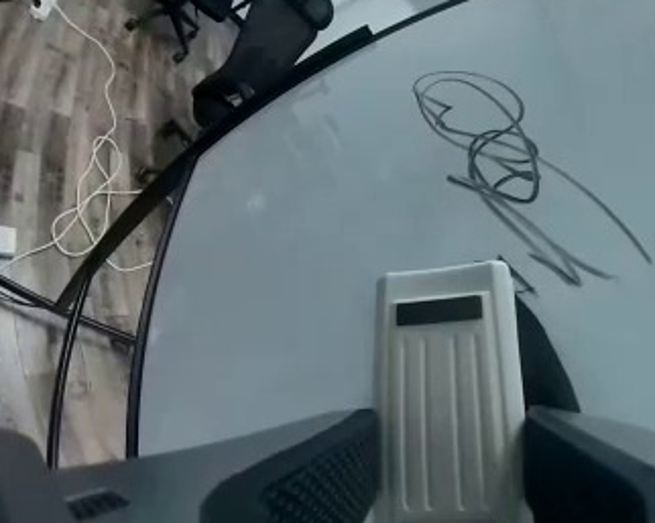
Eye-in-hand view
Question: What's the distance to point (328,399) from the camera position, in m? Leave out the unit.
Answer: 0.156

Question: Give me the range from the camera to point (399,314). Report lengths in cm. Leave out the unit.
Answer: 10.4

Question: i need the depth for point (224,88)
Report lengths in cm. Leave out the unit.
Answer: 127.3

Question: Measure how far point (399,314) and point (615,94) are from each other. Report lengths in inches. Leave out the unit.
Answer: 7.8

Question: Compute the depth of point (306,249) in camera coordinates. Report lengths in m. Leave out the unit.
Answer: 0.221

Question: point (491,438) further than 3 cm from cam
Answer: Yes

